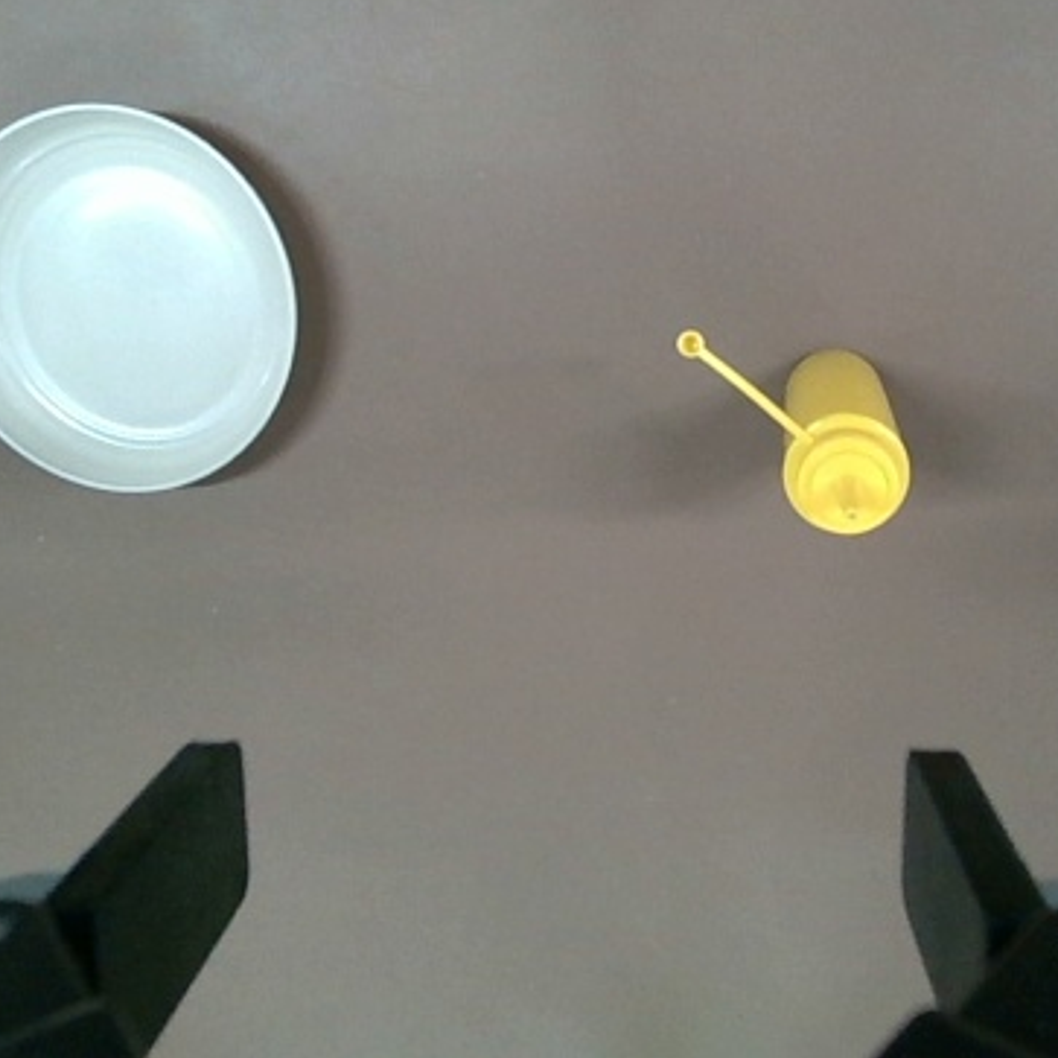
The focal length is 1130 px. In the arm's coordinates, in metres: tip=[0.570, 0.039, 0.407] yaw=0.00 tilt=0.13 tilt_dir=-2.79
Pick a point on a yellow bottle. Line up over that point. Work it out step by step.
Yellow bottle: at (843, 461)
Where the gripper would land: (730, 355)
Offset right in the picture ≈ 0.049 m
Offset up in the picture ≈ -0.017 m
Picture right, in the arm's axes = (cos(yaw), sin(yaw)) = (cos(0.00), sin(0.00)) = (1.000, 0.000)
Picture up, in the arm's axes = (-sin(yaw), cos(yaw)) = (0.000, 1.000)
Move = offset right × picture right + offset up × picture up = 0.049 × (1.000, 0.000) + (-0.017) × (0.000, 1.000) = (0.049, -0.017) m
Target = tip + move = (0.570, 0.039) + (0.049, -0.017) = (0.619, 0.022) m
Distance to move = √(0.049² + (-0.017)²) = 0.052 m
Lined up before the move (within 0.02 m)? 0.052 ≥ 0.02, so no
